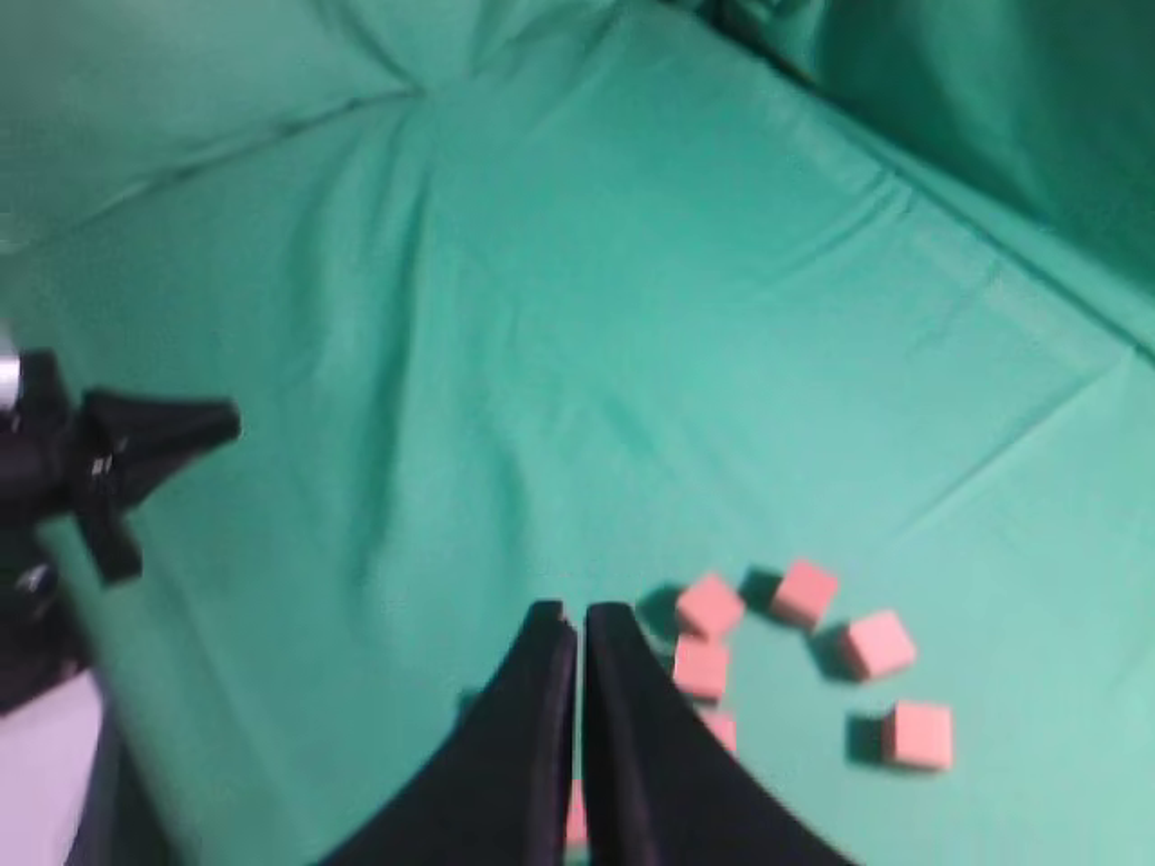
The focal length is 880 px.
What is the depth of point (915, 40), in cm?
74.2
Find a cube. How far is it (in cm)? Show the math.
Pixel: (807, 587)
Endpoints: (789, 621), (819, 569)
Size in the image = √((819 − 789)² + (621 − 569)²) = 60 px
Actual size ≈ 3.7 cm
Depth = focal length × actual size / size in the image = 880 × 3.7 / 60 = 54.3 cm
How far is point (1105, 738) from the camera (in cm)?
51.3
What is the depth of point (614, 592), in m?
0.567
